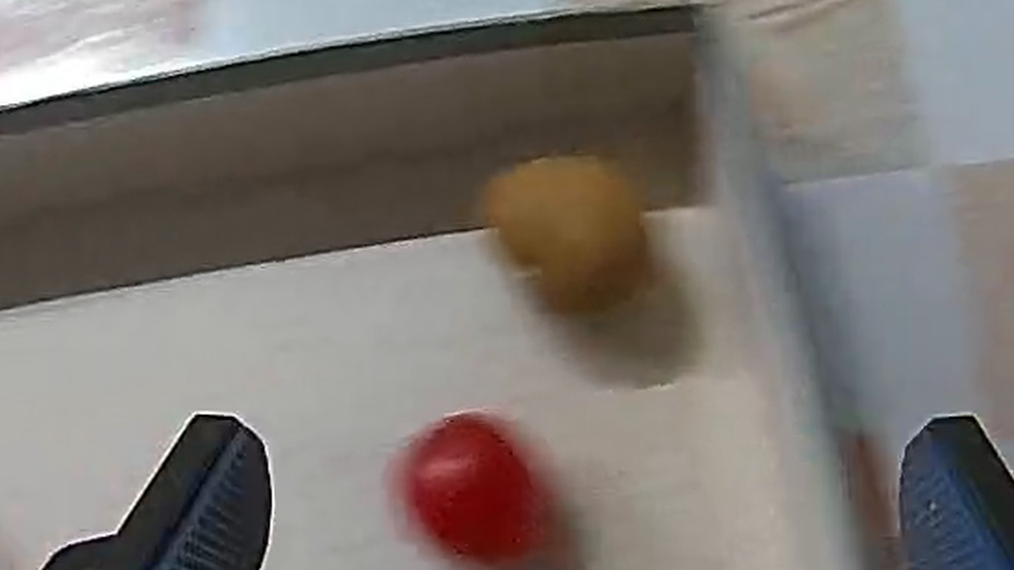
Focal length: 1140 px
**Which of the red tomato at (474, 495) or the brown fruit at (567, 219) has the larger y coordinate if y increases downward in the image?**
the red tomato

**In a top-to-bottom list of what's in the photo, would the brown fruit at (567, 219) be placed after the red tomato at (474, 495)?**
no

